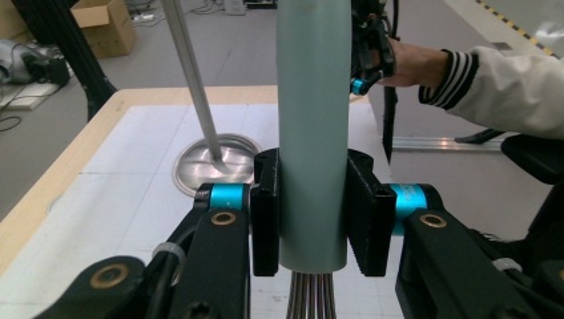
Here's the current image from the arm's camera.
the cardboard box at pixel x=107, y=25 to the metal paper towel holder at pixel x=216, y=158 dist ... 90 in
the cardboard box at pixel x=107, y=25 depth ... 84 in
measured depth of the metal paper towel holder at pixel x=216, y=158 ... 18 in
